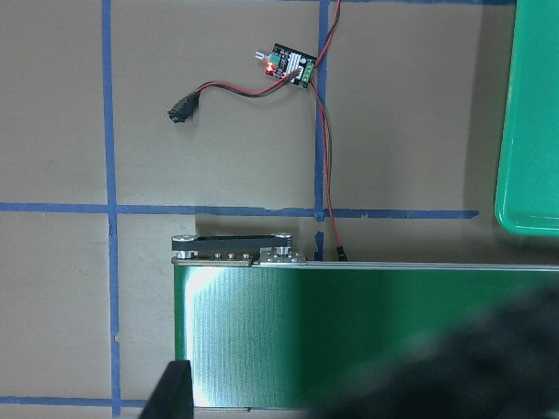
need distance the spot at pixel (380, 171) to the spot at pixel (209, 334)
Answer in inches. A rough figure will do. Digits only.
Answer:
10
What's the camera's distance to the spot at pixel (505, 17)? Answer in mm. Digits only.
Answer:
471
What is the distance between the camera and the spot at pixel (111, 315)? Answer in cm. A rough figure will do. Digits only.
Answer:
51
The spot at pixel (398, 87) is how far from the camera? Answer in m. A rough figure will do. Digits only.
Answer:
0.48
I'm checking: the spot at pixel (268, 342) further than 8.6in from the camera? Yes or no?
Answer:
yes
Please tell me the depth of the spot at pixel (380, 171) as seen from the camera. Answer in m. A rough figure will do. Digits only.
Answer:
0.49
